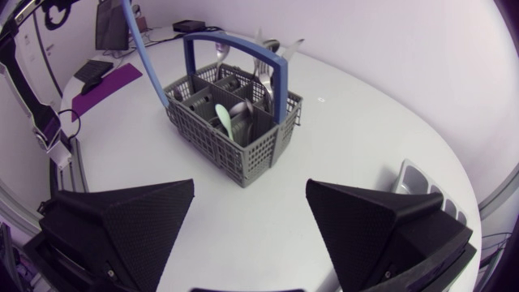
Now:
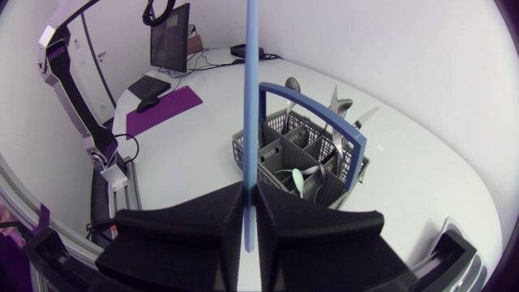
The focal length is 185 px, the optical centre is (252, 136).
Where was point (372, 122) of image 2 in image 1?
[313, 78]
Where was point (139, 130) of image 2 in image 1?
[83, 110]
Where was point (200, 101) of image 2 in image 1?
[140, 74]
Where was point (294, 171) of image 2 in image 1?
[218, 107]
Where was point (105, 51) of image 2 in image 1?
[53, 43]
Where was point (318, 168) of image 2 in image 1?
[244, 105]
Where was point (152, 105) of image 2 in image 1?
[95, 86]
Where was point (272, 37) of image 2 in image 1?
[213, 11]
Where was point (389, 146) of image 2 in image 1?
[332, 99]
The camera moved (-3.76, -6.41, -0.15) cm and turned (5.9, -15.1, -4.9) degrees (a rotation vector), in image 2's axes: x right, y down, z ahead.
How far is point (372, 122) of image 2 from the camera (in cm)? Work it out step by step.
Same point in image 1: (313, 78)
Lens distortion: too large to triangulate
Depth ≈ 51.9 cm
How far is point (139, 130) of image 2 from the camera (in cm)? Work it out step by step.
Same point in image 1: (83, 110)
Lens distortion: too large to triangulate
Depth ≈ 63.1 cm
